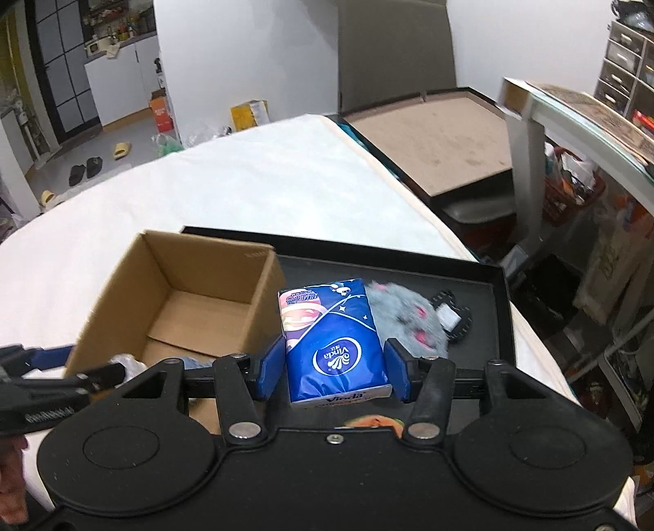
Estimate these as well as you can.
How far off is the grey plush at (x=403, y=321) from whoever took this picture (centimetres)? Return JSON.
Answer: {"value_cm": 25.5}
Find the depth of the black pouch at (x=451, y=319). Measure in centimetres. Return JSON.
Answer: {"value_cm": 29.8}
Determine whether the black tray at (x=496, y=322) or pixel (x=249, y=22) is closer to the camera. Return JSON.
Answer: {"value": "black tray at (x=496, y=322)"}
